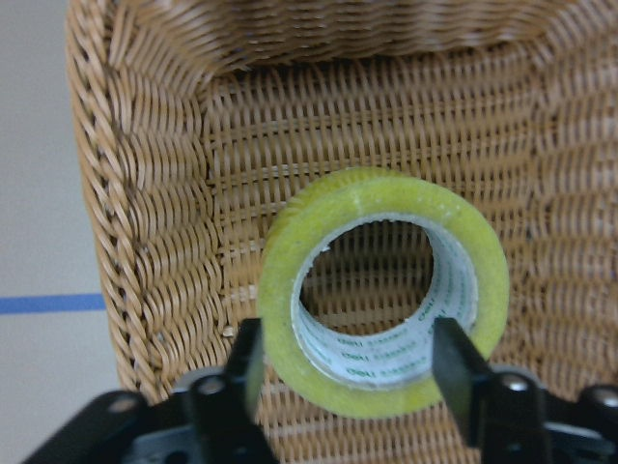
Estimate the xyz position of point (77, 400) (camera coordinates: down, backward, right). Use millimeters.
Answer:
(101, -266, -141)

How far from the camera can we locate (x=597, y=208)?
214mm

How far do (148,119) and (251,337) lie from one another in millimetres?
106

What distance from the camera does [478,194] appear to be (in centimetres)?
24.7

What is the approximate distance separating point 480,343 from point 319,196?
0.322 ft

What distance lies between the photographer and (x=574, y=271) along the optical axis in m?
0.228

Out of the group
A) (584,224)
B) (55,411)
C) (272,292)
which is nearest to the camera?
(272,292)

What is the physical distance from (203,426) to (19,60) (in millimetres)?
232

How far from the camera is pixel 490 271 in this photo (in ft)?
0.636

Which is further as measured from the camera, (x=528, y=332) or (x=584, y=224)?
(x=528, y=332)

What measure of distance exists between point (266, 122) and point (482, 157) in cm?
11.7

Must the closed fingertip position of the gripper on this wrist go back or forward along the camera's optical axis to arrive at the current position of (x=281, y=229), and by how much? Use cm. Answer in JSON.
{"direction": "forward", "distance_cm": 2.6}

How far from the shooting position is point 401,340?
23.7cm

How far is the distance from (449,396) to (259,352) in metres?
0.059

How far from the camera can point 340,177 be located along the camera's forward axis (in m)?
0.203

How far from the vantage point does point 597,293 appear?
8.65 inches

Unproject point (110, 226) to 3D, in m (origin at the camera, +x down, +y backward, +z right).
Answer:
(-0.001, -0.178, -0.081)

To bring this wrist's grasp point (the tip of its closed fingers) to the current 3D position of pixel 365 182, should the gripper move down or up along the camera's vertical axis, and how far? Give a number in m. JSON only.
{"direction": "up", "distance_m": 0.057}

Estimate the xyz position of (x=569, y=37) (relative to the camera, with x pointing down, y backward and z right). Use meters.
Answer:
(-0.091, -0.212, 0.119)

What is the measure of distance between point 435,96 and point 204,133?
4.78 inches

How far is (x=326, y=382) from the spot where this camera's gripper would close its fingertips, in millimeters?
43

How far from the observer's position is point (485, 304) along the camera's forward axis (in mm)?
198

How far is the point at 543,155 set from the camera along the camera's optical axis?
0.237 metres

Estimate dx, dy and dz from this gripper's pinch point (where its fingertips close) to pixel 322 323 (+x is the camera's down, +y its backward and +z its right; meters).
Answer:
(0.014, -0.097, -0.009)

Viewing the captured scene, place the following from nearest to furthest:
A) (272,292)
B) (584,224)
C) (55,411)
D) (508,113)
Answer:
(272,292) < (584,224) < (508,113) < (55,411)

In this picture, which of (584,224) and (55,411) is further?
(55,411)

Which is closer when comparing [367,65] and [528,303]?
[367,65]
